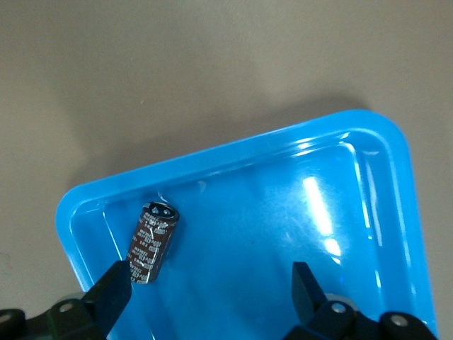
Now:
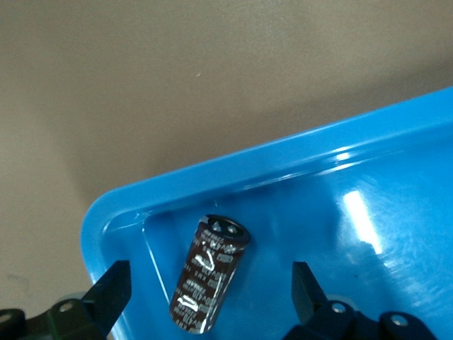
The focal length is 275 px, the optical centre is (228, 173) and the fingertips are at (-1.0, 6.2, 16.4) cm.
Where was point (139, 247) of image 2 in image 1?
[101, 225]
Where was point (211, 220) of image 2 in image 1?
[151, 206]
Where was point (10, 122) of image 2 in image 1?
out of view
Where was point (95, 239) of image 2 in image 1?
[67, 220]
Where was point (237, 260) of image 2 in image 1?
[170, 232]
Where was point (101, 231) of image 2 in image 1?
[71, 215]
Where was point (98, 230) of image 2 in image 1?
[68, 214]
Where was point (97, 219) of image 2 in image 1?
[68, 206]
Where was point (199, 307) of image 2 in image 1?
[143, 265]
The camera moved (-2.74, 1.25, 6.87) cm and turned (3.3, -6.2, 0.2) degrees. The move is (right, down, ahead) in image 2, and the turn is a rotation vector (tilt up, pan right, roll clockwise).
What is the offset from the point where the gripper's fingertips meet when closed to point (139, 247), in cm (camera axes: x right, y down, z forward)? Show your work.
Match in image 1: (101, 225)
Lens distortion: small
Corrected for the turn = (101, 225) rotated by (-3.3, 6.2, -0.2) degrees = (134, 239)
Parallax in y = 239 − 247 = -8 px, too small to triangulate
Depth by eye ≈ 17.3 cm
Right of the camera = (x − centre x) × depth ÷ focal length = (139 − 228) × 17.3 ÷ 275 = -5.6 cm
Down from the camera = (y − centre y) × depth ÷ focal length = (247 − 173) × 17.3 ÷ 275 = 4.7 cm
Offset = (right, down, depth) − fingertips = (-5.6, 4.7, 17.3) − (-1.0, 6.2, 16.4) = (-4.6, -1.5, 0.9) cm
Would the fingertips close on that exact spot? maybe
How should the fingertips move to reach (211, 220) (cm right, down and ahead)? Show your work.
Match in image 1: (151, 206)
Lens distortion: small
Corrected for the turn = (151, 206) rotated by (-3.3, 6.2, -0.2) degrees = (182, 221)
Parallax in x = 182 − 211 = -29 px
Pixels from centre = 182 − 228 = -46 px
Depth = (focal length × move right − pixels from centre × move ahead) ÷ parallax = (275 × (-2.74) − (-46) × 6.87) ÷ (-29) = (-753.5 − (-316.02)) ÷ (-29) = -437.48 ÷ (-29) = 15.1 cm
Right of the camera = (x − centre x) × depth ÷ focal length = (211 − 228) × 15.1 ÷ 275 = -0.9 cm
Down from the camera = (y − centre y) × depth ÷ focal length = (220 − 173) × 15.1 ÷ 275 = 2.6 cm
Offset = (right, down, depth) − fingertips = (-0.9, 2.6, 15.1) − (-1.0, 6.2, 16.4) = (0.1, -3.6, -1.3) cm
Would the fingertips close on that exact spot? no
